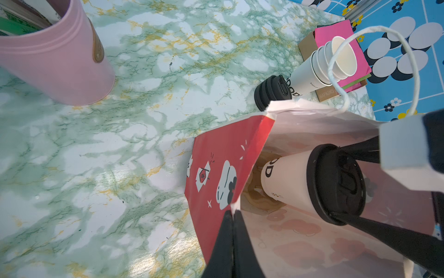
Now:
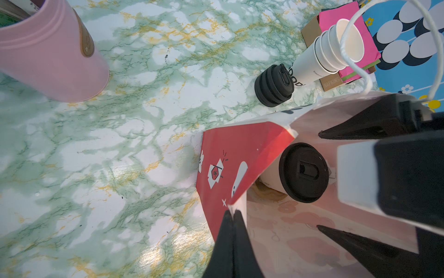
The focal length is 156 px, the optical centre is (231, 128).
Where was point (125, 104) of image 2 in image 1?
[129, 109]
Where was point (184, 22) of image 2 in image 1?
[188, 32]
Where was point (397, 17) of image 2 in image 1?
[385, 36]
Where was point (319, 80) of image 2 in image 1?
[315, 92]
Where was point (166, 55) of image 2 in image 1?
[171, 63]
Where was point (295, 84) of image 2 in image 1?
[293, 94]
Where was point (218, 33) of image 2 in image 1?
[220, 44]
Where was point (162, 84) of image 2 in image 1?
[166, 91]
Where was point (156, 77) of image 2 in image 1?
[160, 83]
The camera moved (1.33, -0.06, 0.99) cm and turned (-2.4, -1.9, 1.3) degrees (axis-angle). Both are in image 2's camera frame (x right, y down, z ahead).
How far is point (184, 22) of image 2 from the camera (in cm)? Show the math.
In image 1: (188, 32)
Lens distortion: small, but non-square pixels can throw off triangulation
Estimated depth ≈ 36.0 cm
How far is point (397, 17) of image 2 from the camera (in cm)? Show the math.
In image 1: (385, 36)
Lens distortion: small, but non-square pixels can throw off triangulation
Estimated depth ≈ 59.5 cm
